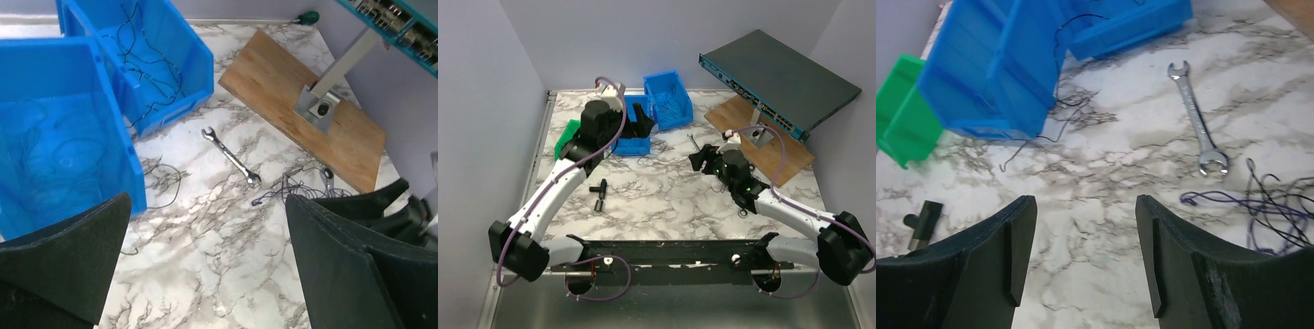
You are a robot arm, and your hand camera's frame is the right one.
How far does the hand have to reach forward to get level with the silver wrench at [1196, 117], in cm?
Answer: To be level with the silver wrench at [1196, 117], the gripper must still advance 14 cm.
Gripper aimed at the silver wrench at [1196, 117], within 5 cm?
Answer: no
